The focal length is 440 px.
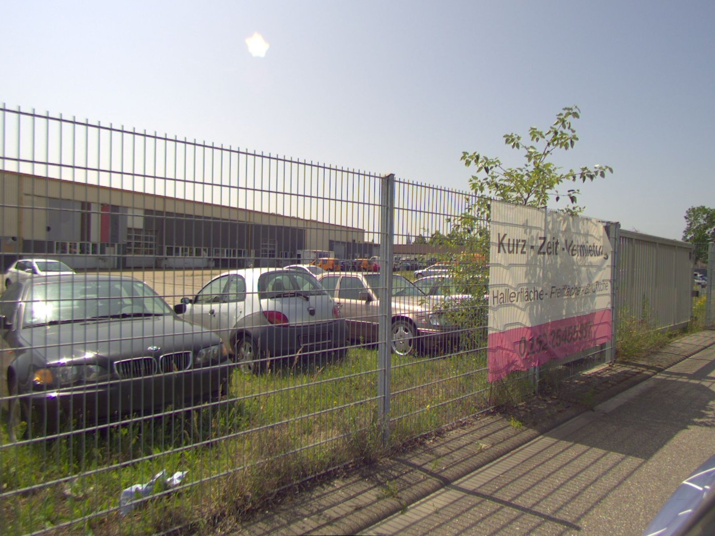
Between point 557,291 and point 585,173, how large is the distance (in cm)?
149

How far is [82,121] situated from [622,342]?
7966mm

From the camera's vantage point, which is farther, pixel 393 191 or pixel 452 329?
pixel 452 329

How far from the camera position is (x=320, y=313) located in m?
6.00

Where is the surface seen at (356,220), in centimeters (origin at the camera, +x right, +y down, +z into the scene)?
(-1, -32, 312)

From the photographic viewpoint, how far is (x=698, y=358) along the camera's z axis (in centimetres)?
761

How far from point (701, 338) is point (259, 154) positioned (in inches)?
410

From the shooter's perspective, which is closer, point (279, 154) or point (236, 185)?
point (236, 185)

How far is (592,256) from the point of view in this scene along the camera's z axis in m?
6.08

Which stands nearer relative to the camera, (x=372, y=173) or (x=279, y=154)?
(x=279, y=154)

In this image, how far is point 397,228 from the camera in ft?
11.2

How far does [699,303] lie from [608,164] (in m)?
9.64

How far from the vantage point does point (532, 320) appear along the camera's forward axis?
16.1 feet

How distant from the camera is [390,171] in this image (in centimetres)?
336

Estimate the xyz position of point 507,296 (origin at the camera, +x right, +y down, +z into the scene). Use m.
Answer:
(1.53, 0.28, 4.60)

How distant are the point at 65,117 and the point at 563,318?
542 centimetres

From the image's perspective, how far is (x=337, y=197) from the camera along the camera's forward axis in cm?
298

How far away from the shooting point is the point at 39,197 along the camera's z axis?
130ft

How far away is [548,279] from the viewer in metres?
5.15

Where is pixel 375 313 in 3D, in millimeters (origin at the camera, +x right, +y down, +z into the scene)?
(296, 738, 7497)

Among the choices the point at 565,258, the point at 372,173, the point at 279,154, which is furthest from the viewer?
the point at 565,258

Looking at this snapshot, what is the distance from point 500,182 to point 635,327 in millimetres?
3787

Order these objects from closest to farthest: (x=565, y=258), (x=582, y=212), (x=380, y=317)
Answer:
1. (x=565, y=258)
2. (x=582, y=212)
3. (x=380, y=317)
